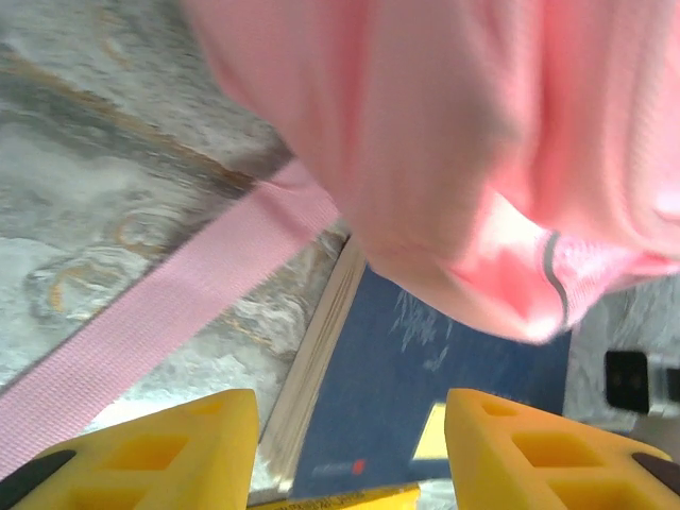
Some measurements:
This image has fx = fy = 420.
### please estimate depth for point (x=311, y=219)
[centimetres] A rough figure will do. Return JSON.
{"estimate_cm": 17}

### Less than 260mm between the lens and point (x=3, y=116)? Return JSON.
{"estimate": true}

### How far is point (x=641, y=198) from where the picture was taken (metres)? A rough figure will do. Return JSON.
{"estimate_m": 0.07}

